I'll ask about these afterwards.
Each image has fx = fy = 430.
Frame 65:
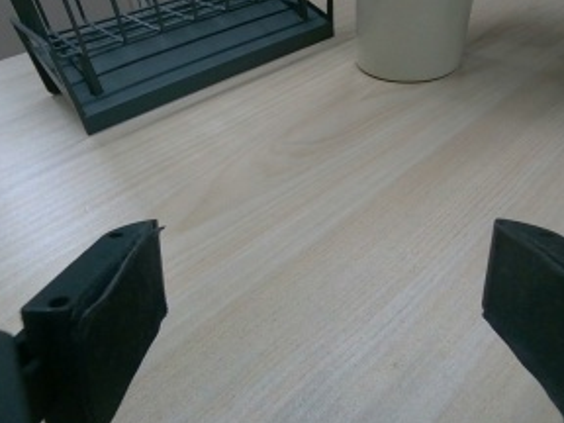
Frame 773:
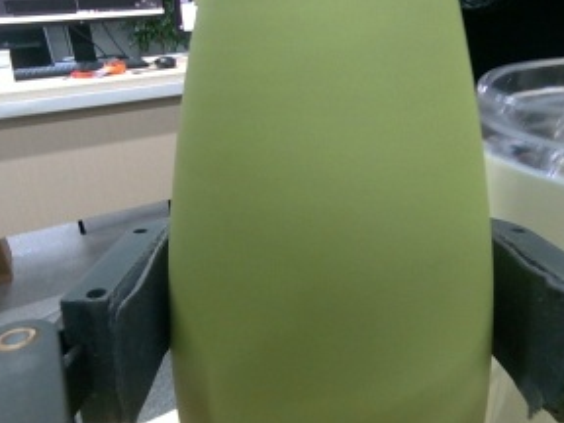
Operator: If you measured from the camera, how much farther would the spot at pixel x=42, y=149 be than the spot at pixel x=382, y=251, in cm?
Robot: 116.9
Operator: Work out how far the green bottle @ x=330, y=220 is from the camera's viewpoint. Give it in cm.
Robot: 6.5
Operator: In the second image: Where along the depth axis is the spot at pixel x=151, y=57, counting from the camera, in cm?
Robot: 156.4
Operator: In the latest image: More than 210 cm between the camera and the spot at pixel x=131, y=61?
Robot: no
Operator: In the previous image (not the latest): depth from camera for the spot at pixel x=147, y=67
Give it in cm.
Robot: 31.2
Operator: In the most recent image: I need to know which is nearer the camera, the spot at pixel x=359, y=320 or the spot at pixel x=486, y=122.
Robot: spot at pixel x=359, y=320
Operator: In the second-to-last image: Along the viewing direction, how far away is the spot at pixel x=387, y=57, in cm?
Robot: 29.4
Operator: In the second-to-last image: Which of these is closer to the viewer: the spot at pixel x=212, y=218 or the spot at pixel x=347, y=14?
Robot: spot at pixel x=212, y=218
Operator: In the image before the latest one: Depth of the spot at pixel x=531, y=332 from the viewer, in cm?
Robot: 8.0
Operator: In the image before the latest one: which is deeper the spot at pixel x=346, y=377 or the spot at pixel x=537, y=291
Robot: spot at pixel x=346, y=377
